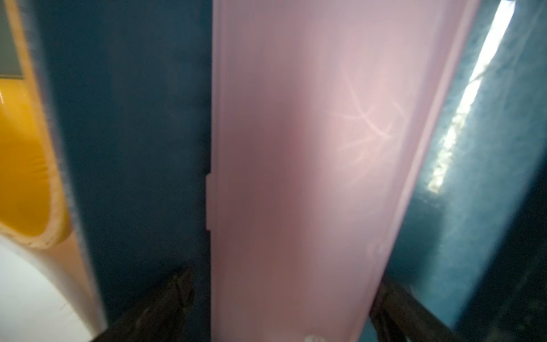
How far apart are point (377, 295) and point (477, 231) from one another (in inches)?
1.81

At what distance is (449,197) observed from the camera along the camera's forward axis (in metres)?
0.076

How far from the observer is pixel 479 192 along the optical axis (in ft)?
0.238

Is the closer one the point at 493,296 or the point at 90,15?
the point at 90,15

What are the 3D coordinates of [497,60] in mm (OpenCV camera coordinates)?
(71, -33, 61)

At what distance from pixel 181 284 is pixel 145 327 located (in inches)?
0.86

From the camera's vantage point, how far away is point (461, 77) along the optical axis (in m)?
0.066

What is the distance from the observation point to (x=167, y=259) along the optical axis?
80 millimetres

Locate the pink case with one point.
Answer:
(296,148)

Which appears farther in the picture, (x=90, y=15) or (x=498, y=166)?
(x=498, y=166)

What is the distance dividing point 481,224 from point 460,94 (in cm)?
4.8

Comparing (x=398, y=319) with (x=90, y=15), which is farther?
(x=398, y=319)

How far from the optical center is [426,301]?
0.295 ft

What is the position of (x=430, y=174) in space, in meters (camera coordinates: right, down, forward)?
(0.061, 0.002, 0.076)

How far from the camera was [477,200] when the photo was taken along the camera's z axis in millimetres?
73

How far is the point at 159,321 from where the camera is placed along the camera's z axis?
74 mm

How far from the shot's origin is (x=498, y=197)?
71mm

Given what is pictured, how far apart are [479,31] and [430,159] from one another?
0.040 m
